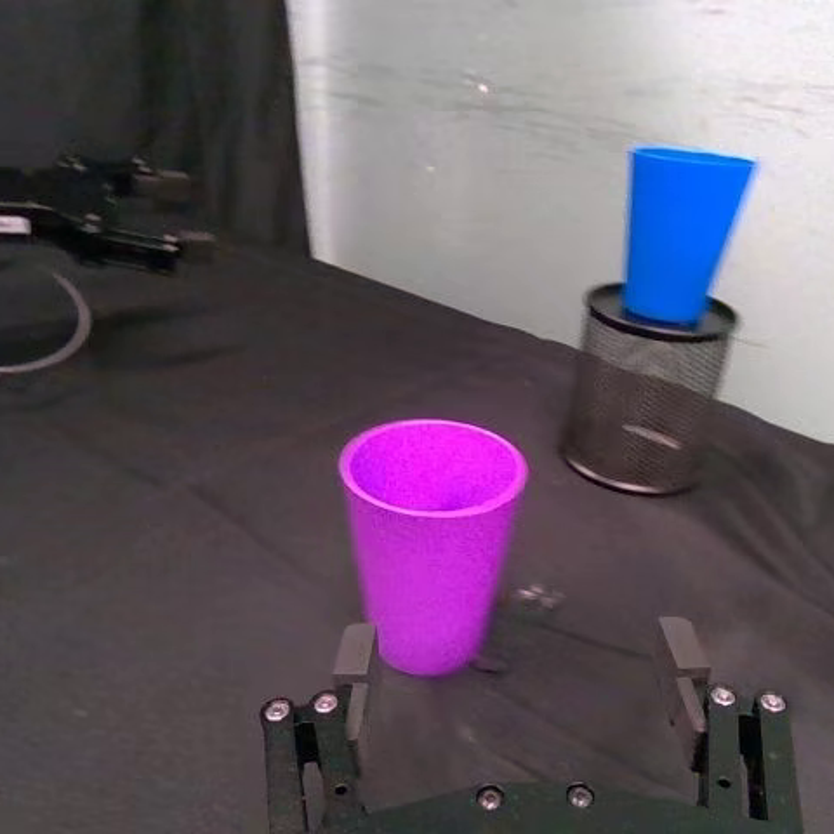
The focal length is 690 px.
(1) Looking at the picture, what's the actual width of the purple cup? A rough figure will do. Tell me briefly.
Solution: The real width of the purple cup is roughly 5 cm.
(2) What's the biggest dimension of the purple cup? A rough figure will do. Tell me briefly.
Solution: In the real world, the longest dimension of the purple cup is about 9 cm.
